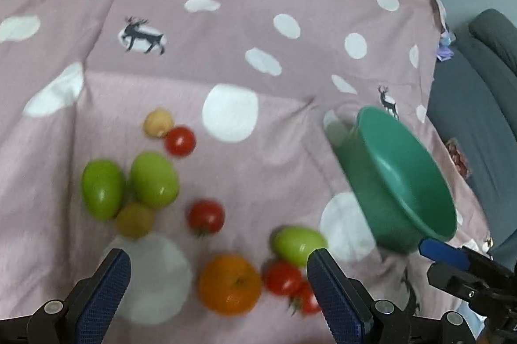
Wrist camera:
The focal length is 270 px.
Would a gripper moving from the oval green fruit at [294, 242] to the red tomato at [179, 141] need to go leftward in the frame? Yes
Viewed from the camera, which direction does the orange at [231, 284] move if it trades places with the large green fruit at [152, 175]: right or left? Left
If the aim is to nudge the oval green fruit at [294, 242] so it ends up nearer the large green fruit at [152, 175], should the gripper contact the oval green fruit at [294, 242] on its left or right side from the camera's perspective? Right
